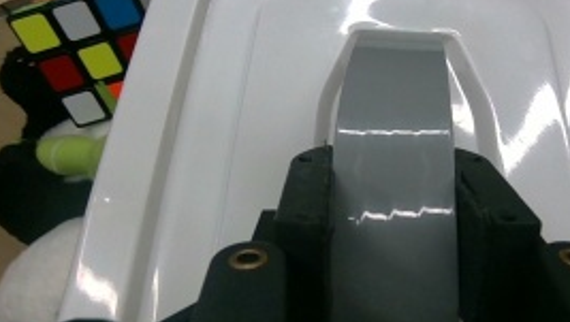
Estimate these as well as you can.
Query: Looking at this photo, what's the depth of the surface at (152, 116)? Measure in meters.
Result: Around 0.145 meters
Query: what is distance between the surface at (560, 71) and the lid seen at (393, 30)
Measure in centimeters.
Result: Around 6.0 centimeters
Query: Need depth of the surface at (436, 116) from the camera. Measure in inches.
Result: Around 3.5 inches
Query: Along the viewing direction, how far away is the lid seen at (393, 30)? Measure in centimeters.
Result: Around 15.9 centimeters
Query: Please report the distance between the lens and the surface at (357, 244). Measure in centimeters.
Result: Around 8.1 centimeters
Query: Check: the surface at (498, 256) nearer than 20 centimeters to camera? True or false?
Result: True
